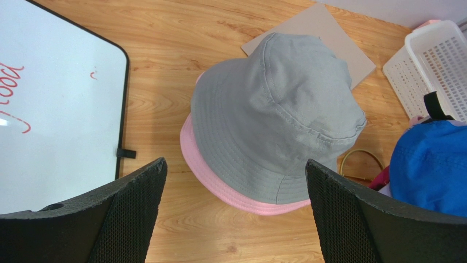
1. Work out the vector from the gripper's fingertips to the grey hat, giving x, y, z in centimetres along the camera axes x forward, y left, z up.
8.2, -4.1, 3.7
